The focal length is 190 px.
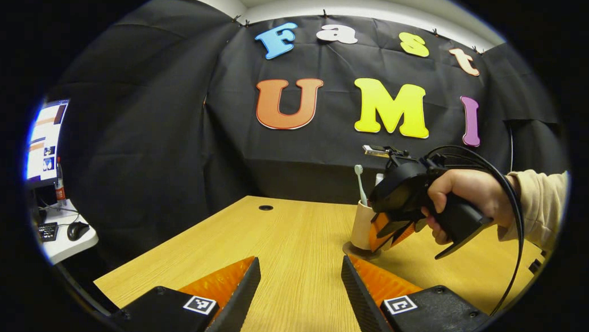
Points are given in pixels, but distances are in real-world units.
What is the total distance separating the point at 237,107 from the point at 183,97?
0.254 metres

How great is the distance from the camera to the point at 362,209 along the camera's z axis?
0.312 m

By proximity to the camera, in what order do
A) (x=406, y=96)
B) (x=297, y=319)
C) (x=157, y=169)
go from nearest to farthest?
(x=297, y=319) → (x=157, y=169) → (x=406, y=96)

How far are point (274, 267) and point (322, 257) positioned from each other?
9.9 centimetres

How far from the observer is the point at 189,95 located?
25.26 inches

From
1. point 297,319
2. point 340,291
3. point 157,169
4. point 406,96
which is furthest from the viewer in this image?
point 406,96

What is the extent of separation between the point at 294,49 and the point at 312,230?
90.8 centimetres

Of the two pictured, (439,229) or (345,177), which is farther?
(345,177)

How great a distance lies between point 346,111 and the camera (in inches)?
27.01

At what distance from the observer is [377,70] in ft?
2.169

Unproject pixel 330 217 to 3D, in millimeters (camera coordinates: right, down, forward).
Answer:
(109, 180, 530)

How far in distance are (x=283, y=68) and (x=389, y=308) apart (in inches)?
35.73

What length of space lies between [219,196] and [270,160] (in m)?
0.286

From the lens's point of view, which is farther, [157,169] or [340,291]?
[157,169]

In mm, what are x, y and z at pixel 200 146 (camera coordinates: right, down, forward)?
(-407, -108, 718)

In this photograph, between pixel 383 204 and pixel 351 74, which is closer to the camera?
pixel 383 204

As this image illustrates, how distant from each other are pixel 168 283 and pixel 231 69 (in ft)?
2.993

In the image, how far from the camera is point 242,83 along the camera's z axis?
0.724 m

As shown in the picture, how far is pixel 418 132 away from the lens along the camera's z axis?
2.087 feet

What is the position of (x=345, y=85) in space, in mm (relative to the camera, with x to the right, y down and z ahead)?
(209, -399, 689)

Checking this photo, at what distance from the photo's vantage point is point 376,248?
0.895 feet

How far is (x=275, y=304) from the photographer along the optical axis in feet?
0.571

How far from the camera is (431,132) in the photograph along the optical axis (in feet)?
2.066
